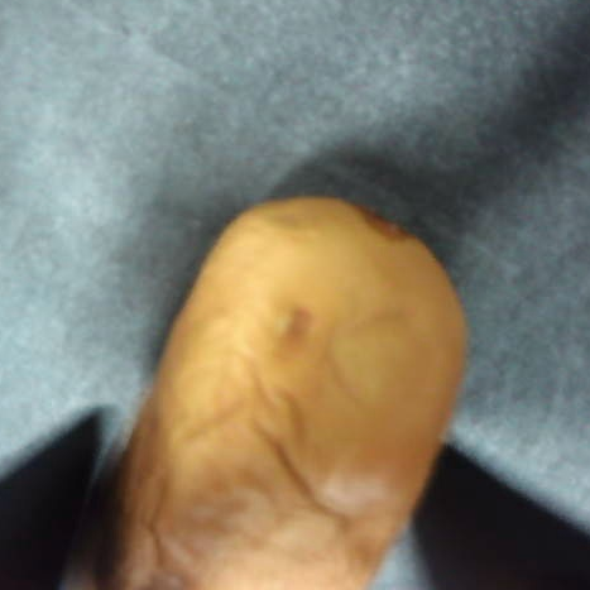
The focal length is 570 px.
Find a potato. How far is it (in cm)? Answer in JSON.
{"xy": [286, 441], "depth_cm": 8.4}
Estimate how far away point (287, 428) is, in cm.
8.4
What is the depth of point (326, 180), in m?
0.115
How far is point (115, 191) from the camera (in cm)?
12.2
